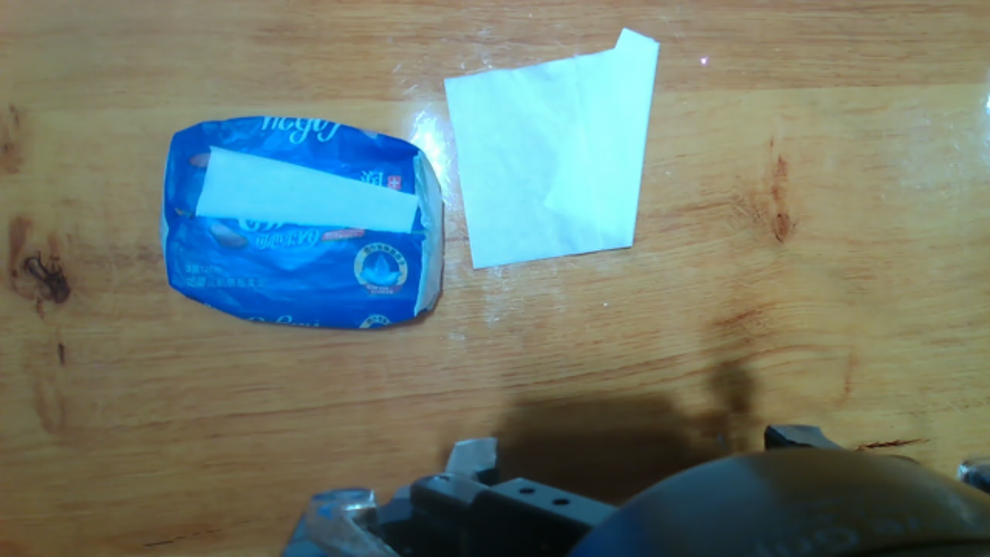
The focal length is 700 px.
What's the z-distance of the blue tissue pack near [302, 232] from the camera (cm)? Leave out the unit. 38.5
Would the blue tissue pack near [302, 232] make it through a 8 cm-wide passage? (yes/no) no
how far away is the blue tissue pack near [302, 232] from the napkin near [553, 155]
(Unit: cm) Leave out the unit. 15.3
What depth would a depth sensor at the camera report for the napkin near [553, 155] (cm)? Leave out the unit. 42.3
